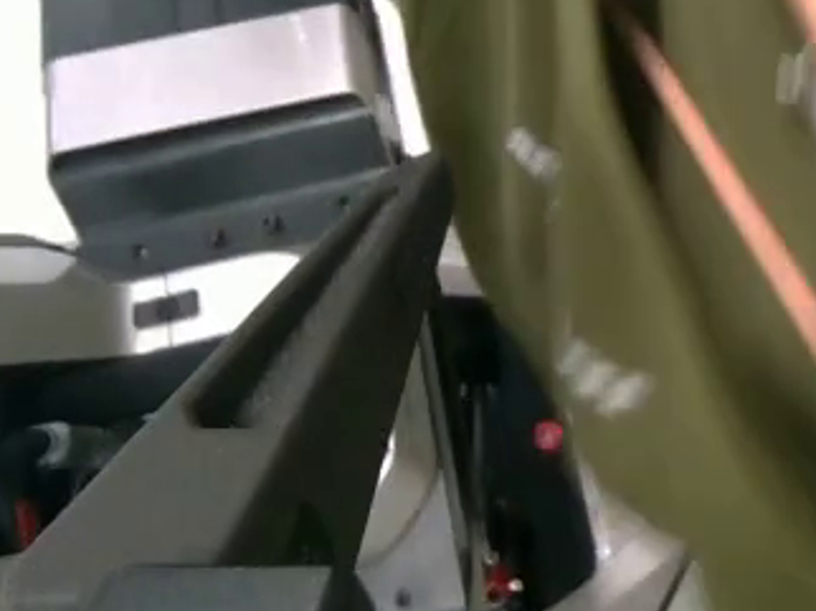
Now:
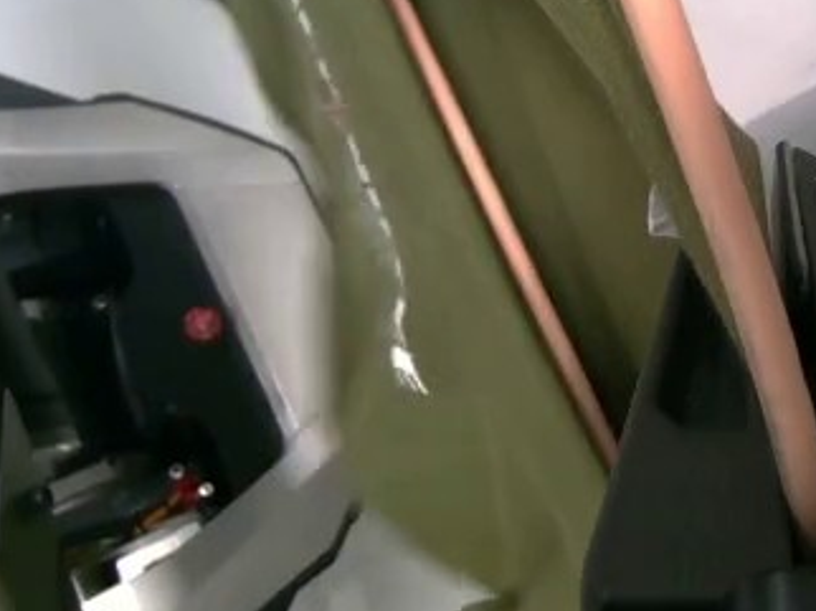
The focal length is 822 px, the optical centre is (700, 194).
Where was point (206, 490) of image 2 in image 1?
[516, 586]
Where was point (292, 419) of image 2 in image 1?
[604, 544]
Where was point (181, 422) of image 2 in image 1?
[508, 518]
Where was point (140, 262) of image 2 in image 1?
[507, 369]
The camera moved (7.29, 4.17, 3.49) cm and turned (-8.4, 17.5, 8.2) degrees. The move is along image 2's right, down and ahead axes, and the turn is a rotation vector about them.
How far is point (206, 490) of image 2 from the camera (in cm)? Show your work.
Match in image 1: (516, 586)
Lens distortion: too large to triangulate
Estimated depth ≈ 72.6 cm
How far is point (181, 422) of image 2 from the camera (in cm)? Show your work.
Match in image 1: (508, 518)
Lens distortion: too large to triangulate
Estimated depth ≈ 66.5 cm
